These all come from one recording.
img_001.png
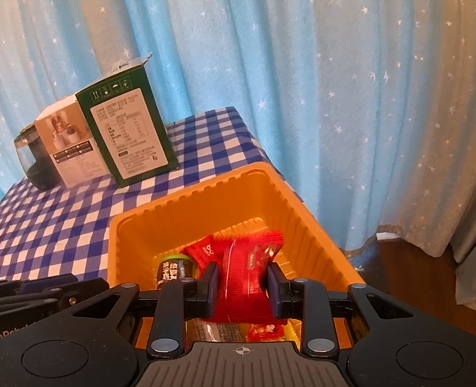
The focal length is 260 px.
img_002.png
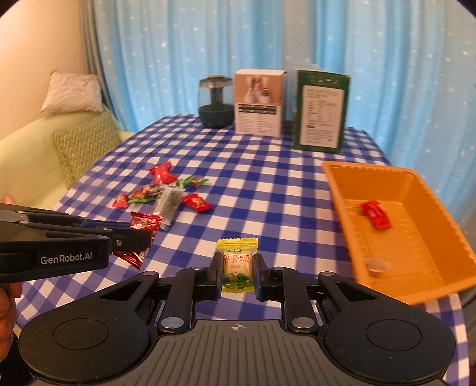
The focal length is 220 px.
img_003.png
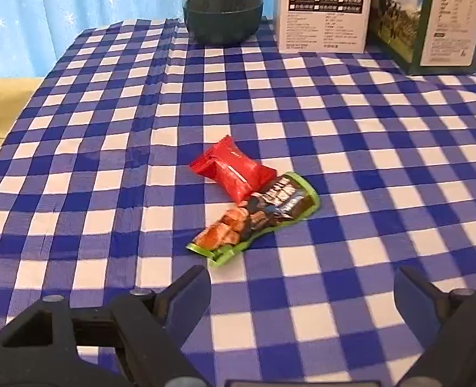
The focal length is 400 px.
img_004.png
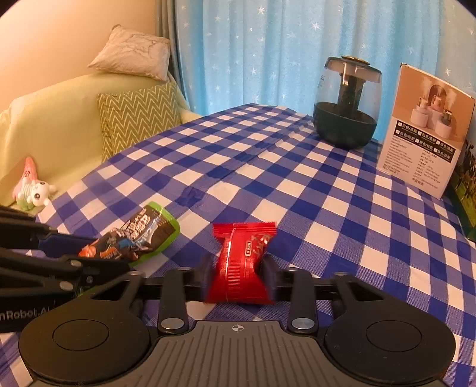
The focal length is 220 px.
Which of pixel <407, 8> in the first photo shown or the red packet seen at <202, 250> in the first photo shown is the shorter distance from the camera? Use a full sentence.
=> Checking pixel <407, 8> in the first photo shown against the red packet seen at <202, 250> in the first photo shown, the one with less depth is the red packet seen at <202, 250> in the first photo shown.
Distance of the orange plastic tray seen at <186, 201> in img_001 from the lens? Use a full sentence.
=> The orange plastic tray seen at <186, 201> in img_001 sits 0.323 meters from the camera.
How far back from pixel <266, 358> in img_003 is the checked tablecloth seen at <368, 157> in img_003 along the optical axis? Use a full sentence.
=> Behind pixel <266, 358> in img_003, at a greater camera distance, sits the checked tablecloth seen at <368, 157> in img_003, by 0.140 meters.
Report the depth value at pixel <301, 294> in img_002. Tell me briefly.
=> The scene depth at pixel <301, 294> in img_002 is 0.073 meters.
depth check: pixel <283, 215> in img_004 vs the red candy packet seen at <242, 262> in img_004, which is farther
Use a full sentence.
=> When pixel <283, 215> in img_004 and the red candy packet seen at <242, 262> in img_004 are compared by camera distance, the farther is pixel <283, 215> in img_004.
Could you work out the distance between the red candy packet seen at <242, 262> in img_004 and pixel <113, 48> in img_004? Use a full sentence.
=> As the crow flies, the red candy packet seen at <242, 262> in img_004 to pixel <113, 48> in img_004 is 1.276 meters.
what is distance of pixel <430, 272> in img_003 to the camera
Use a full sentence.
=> Measured from the camera, pixel <430, 272> in img_003 is 0.286 meters away.
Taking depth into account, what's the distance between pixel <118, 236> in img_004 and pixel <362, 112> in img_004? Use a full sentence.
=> Taking depth into account, pixel <118, 236> in img_004 and pixel <362, 112> in img_004 are 0.414 meters apart.
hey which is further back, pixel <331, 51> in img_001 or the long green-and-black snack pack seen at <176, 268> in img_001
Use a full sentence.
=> Out of pixel <331, 51> in img_001 and the long green-and-black snack pack seen at <176, 268> in img_001, the one further from the camera is pixel <331, 51> in img_001.
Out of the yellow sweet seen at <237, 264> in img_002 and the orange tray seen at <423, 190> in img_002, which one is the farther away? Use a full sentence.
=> When the yellow sweet seen at <237, 264> in img_002 and the orange tray seen at <423, 190> in img_002 are compared by camera distance, the farther is the orange tray.
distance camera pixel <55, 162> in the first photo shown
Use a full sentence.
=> Looking through the camera, pixel <55, 162> in the first photo shown is about 0.506 meters away.
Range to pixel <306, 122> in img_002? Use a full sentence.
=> The estimated depth of pixel <306, 122> in img_002 from the camera is 0.488 meters.
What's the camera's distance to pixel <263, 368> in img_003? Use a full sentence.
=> The camera is separated from pixel <263, 368> in img_003 by 0.244 meters.
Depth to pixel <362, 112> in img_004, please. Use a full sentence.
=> Seen from the camera, pixel <362, 112> in img_004 lies at a depth of 0.335 meters.
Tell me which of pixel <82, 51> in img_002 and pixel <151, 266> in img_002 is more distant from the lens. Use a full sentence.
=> Comparing pixel <82, 51> in img_002 with pixel <151, 266> in img_002, the object at greater depth is pixel <82, 51> in img_002.
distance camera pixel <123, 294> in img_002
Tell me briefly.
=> The scene depth at pixel <123, 294> in img_002 is 0.073 meters.
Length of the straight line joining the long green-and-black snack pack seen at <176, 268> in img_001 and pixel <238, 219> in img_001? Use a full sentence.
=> The direct distance between the long green-and-black snack pack seen at <176, 268> in img_001 and pixel <238, 219> in img_001 works out to 0.106 meters.
